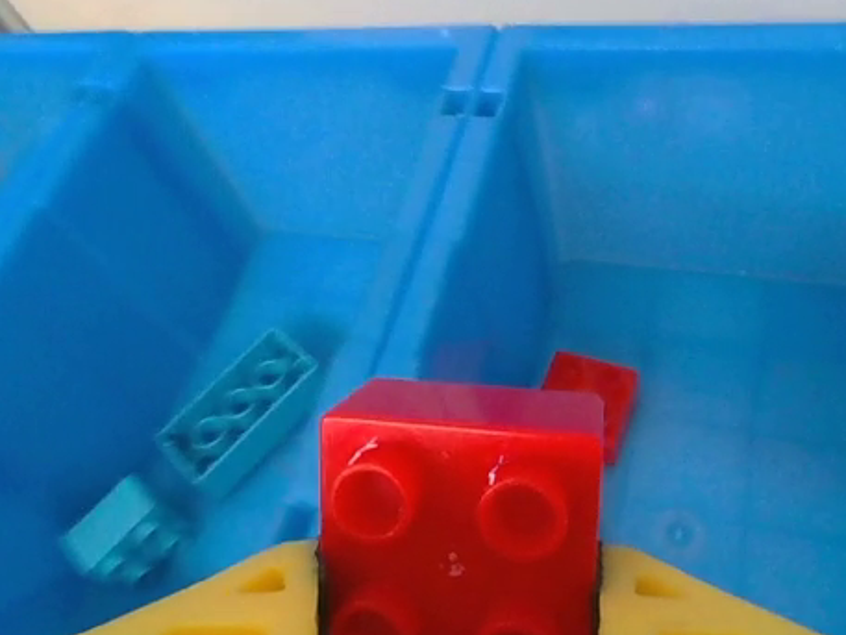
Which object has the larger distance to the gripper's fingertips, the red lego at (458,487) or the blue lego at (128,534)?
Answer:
blue lego
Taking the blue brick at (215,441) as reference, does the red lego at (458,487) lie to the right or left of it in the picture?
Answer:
right
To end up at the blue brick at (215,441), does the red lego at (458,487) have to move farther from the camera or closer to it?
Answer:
farther
